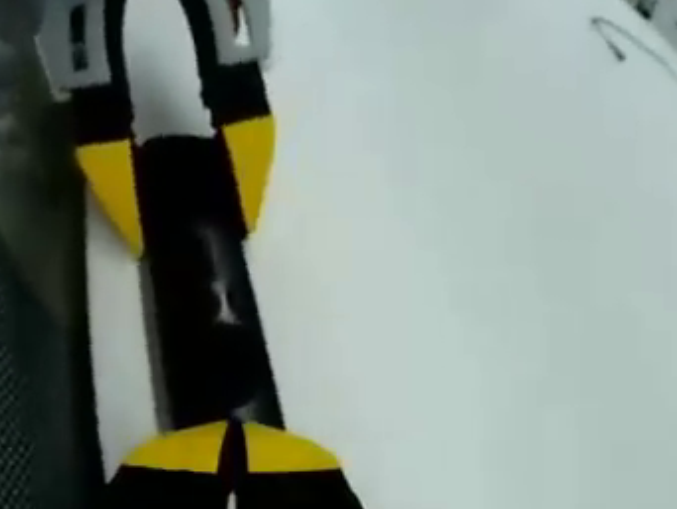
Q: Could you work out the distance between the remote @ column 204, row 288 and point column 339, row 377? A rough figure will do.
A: 6cm
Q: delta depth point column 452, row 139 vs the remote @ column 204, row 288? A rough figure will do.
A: 10cm
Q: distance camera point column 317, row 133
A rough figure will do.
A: 22cm
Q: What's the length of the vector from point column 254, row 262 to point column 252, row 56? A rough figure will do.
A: 8cm
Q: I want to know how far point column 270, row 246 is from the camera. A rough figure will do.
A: 18cm
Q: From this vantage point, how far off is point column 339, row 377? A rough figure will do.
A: 16cm
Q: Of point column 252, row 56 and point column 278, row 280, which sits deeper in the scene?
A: point column 278, row 280
